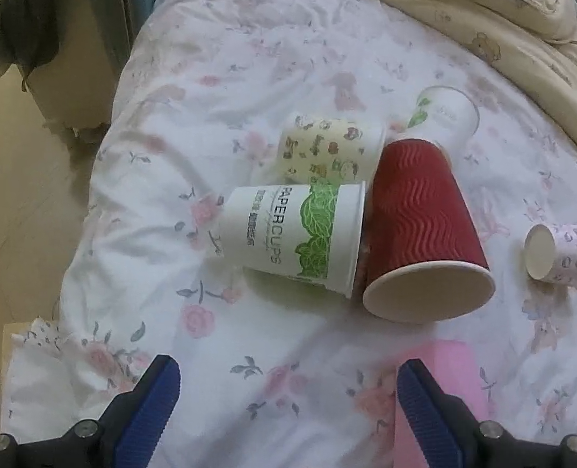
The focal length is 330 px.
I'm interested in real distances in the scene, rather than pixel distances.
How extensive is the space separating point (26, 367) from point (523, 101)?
3.110 feet

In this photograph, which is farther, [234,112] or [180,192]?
[234,112]

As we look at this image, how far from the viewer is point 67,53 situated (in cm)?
55.3

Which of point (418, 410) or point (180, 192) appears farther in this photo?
point (180, 192)

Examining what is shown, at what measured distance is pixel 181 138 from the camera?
0.816 ft

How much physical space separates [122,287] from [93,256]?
0.122 feet

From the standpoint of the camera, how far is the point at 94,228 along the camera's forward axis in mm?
213

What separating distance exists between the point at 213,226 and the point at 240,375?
10.5cm

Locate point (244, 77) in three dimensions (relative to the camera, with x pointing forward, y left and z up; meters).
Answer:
(0.325, 0.046, 0.169)

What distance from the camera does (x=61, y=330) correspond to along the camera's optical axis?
18.4cm

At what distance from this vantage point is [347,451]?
169mm

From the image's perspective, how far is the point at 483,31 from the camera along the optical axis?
41.7 centimetres

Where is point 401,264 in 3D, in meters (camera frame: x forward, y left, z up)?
(0.170, -0.061, -0.015)

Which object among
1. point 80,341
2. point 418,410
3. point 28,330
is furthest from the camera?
point 28,330

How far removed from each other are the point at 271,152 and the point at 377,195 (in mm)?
104

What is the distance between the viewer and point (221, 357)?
0.181 metres

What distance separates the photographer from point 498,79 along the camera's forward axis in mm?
418

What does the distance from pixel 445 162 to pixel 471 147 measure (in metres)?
0.146

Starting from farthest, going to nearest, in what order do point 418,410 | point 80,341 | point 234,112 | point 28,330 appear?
point 28,330
point 234,112
point 80,341
point 418,410

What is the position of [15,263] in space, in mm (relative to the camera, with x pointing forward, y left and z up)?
(715, 787, -55)

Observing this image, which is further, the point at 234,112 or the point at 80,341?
the point at 234,112

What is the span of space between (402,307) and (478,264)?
60 mm

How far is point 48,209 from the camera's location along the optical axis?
79.3 cm
